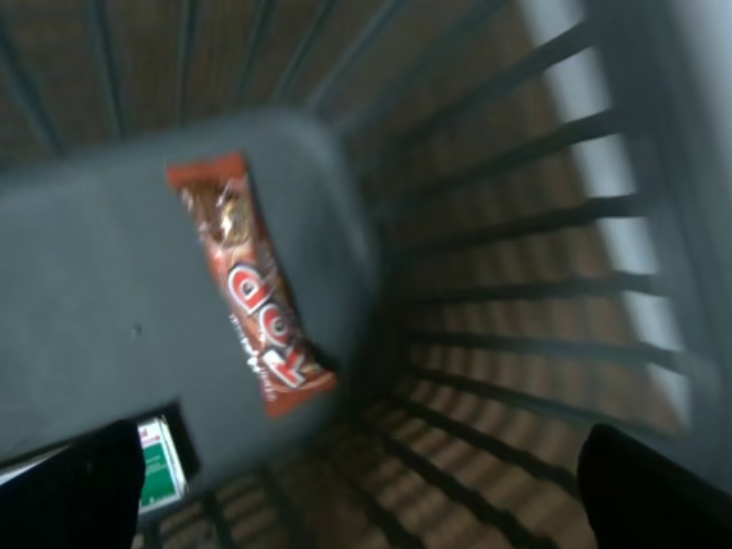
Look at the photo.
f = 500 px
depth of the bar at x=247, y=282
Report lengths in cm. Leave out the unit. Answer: 33.3
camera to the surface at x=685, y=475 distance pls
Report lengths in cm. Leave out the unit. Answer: 7.1
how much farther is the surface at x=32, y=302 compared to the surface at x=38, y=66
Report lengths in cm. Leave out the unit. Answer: 9.9
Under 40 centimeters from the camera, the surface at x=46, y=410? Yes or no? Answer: yes
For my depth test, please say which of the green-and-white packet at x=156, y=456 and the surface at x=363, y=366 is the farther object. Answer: surface at x=363, y=366
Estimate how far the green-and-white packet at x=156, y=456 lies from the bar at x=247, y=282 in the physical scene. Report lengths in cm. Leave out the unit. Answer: 12.1
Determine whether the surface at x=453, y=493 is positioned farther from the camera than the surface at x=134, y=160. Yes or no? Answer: no
